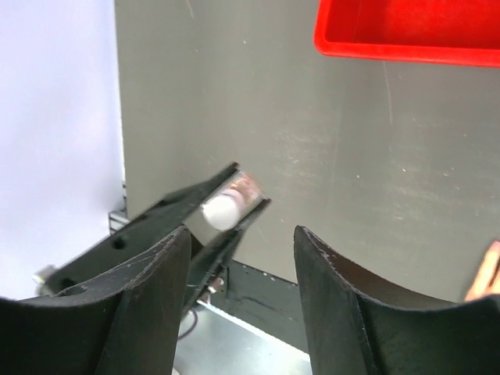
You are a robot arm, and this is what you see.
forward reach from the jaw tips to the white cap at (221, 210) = 1.7 cm.
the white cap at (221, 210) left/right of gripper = Left.
